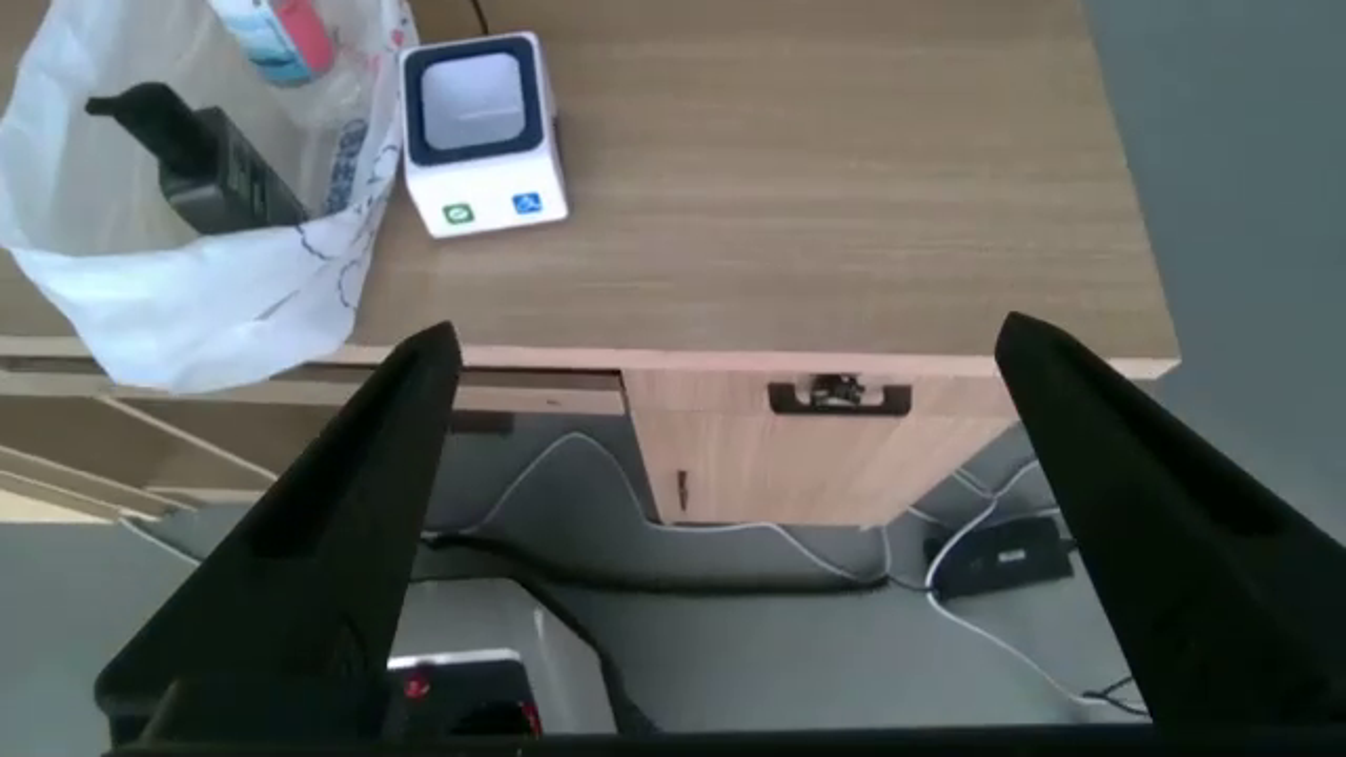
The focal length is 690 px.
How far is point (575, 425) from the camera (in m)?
1.170
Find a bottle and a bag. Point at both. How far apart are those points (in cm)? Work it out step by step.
Bottle: at (226, 192), depth ≈ 38.1 cm
Bag: at (198, 312), depth ≈ 38.8 cm
Offset across the image ≈ 6.9 cm
Depth offset = 38.8 - 38.1 = 0.7 cm
Distance = √(offset across the image² + depth offset²) = √(6.9² + 0.7²) = 6.9 cm
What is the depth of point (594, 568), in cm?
107.5
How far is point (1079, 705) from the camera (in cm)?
99.8
